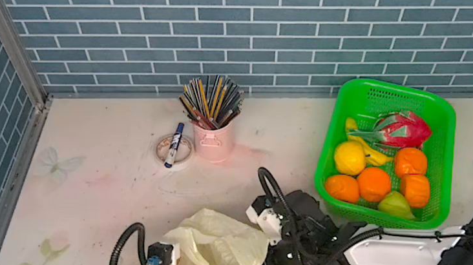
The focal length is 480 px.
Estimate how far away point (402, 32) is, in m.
1.12
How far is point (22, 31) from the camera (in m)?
1.11
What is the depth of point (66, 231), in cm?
98.7
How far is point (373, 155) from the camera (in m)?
1.07
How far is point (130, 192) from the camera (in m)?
1.05
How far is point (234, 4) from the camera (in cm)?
105.5
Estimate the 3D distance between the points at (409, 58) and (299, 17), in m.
0.31
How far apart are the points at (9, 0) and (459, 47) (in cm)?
105.0
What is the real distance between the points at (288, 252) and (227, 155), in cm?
36.0
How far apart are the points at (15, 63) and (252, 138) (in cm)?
60.6
